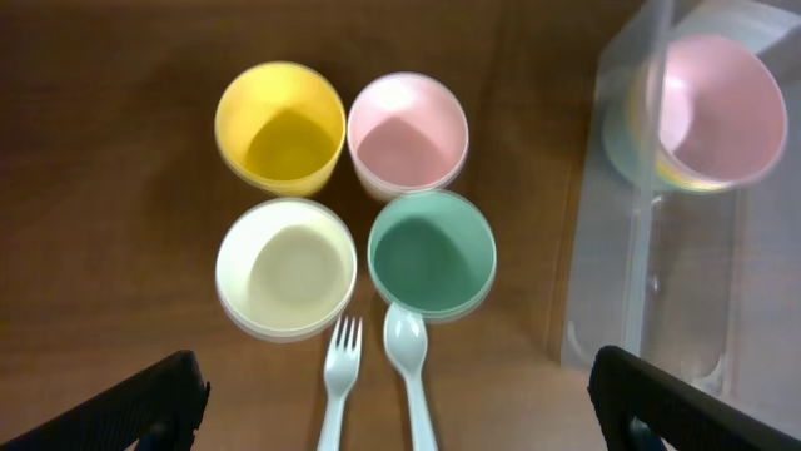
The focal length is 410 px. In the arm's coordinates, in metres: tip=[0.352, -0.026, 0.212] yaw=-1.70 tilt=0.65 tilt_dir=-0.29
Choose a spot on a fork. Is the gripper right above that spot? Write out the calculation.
Fork: pixel (343, 357)
Where the gripper would land: (364, 323)
Error right in the image ≈ -0.016 m
Error up in the image ≈ -0.024 m
Image right, in the arm's axes = (cos(yaw), sin(yaw)) = (cos(-1.70), sin(-1.70)) = (-0.129, -0.992)
Image up, in the arm's axes = (-sin(yaw), cos(yaw)) = (0.992, -0.129)
Move = error right × image right + error up × image up = -0.016 × (-0.129, -0.992) + (-0.024) × (0.992, -0.129) = (-0.022, 0.019) m
Target = tip + move = (0.352, -0.026) + (-0.022, 0.019) = (0.330, -0.007) m
Distance to move = √((-0.022)² + 0.019²) = 0.029 m
Lined up (within 0.02 m)? 0.029 ≥ 0.02, so no
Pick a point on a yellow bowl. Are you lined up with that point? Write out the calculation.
Yellow bowl: pixel (279, 119)
Where the gripper would land: (364, 323)
Error right in the image ≈ -0.069 m
Error up in the image ≈ 0.149 m
Image right, in the arm's axes = (cos(yaw), sin(yaw)) = (cos(-1.70), sin(-1.70)) = (-0.129, -0.992)
Image up, in the arm's axes = (-sin(yaw), cos(yaw)) = (0.992, -0.129)
Move = error right × image right + error up × image up = -0.069 × (-0.129, -0.992) + 0.149 × (0.992, -0.129) = (0.157, 0.049) m
Target = tip + move = (0.352, -0.026) + (0.157, 0.049) = (0.509, 0.023) m
Distance to move = √(0.157² + 0.049²) = 0.164 m
Lined up (within 0.02 m)? 0.164 ≥ 0.02, so no
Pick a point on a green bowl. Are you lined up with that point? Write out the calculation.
Green bowl: pixel (432, 254)
Where the gripper would land: (364, 323)
Error right in the image ≈ 0.051 m
Error up in the image ≈ 0.053 m
Image right, in the arm's axes = (cos(yaw), sin(yaw)) = (cos(-1.70), sin(-1.70)) = (-0.129, -0.992)
Image up, in the arm's axes = (-sin(yaw), cos(yaw)) = (0.992, -0.129)
Move = error right × image right + error up × image up = 0.051 × (-0.129, -0.992) + 0.053 × (0.992, -0.129) = (0.046, -0.057) m
Target = tip + move = (0.352, -0.026) + (0.046, -0.057) = (0.398, -0.083) m
Distance to move = √(0.046² + (-0.057)²) = 0.073 m
Lined up (within 0.02 m)? 0.073 ≥ 0.02, so no
